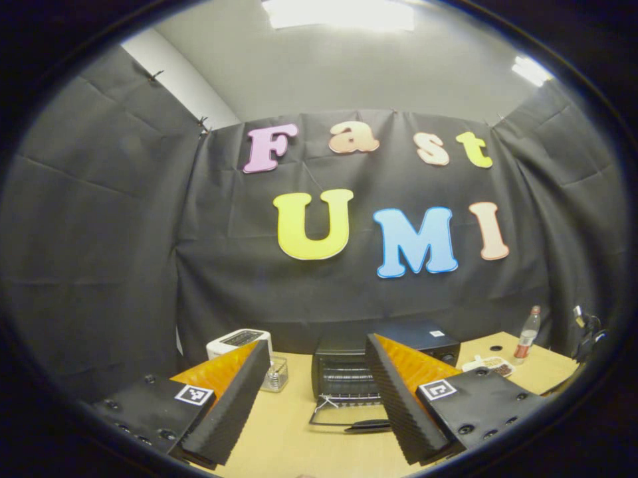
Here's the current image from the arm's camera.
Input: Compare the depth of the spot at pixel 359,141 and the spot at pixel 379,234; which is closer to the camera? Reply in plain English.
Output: In this photo, of the spot at pixel 359,141 and the spot at pixel 379,234, the one closer to the camera is the spot at pixel 379,234.
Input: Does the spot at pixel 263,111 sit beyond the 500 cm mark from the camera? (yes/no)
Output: no
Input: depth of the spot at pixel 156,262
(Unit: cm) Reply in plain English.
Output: Looking through the camera, the spot at pixel 156,262 is about 73.2 cm away.
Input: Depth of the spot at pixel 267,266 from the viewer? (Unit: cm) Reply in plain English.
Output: The scene depth at the spot at pixel 267,266 is 87.9 cm.
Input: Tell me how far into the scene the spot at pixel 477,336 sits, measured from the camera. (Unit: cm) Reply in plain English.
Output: The distance from the camera to the spot at pixel 477,336 is 66.4 cm.
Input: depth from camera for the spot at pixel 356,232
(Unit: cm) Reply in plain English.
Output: From the lens, the spot at pixel 356,232 is about 88.5 cm away.
